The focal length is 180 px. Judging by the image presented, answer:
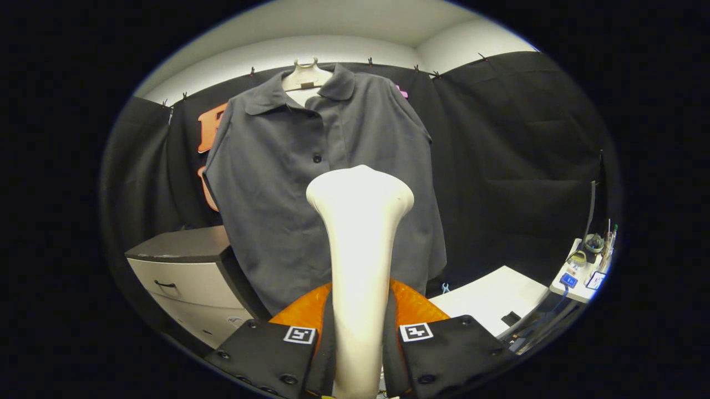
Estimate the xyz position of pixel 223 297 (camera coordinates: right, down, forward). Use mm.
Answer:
(-286, 219, 253)

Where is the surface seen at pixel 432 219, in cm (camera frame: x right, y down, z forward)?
(14.0, 2.8, 32.4)

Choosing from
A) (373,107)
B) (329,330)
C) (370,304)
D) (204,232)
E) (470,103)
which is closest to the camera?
(329,330)

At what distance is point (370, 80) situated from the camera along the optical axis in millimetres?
313

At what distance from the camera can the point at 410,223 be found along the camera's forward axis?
0.32 meters

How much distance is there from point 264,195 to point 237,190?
2.19 inches

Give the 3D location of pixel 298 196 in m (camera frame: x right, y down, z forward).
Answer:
(-0.104, -0.020, 0.297)

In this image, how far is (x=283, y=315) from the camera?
8.0 cm

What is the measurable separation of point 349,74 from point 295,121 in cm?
18.0

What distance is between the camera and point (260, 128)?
270 millimetres

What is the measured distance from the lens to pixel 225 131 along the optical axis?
9.97 inches

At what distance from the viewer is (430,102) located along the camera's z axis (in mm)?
996

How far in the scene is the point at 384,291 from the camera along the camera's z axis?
105mm

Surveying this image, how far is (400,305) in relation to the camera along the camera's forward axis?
0.308 feet

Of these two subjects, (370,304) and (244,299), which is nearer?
(370,304)

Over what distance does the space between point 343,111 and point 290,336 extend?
36.8 centimetres

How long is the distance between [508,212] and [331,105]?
108.6 cm

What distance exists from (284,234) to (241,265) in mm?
114

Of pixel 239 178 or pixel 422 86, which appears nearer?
pixel 239 178

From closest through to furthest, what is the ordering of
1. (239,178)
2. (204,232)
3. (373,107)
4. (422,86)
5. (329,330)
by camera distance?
1. (329,330)
2. (239,178)
3. (373,107)
4. (204,232)
5. (422,86)

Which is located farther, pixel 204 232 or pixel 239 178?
pixel 204 232

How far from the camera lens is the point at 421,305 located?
0.09m

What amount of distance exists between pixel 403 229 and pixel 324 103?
1.023 ft
